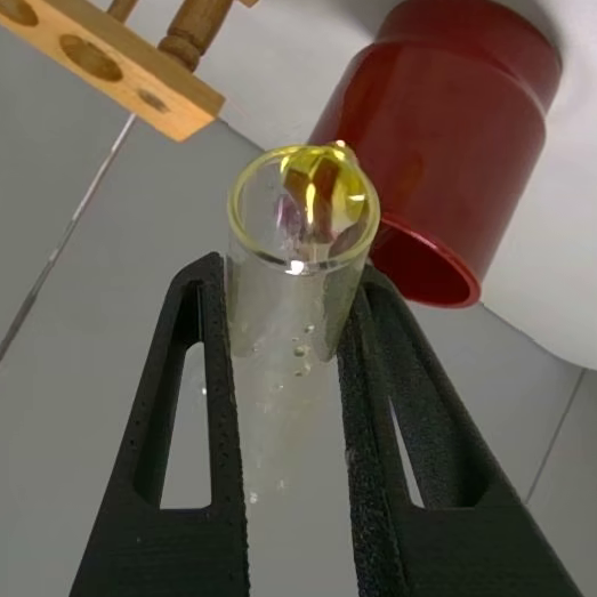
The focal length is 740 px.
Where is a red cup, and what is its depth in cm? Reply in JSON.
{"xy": [443, 94], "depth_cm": 24.2}
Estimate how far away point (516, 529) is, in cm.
7.8
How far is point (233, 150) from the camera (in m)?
0.474
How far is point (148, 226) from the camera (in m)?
0.457
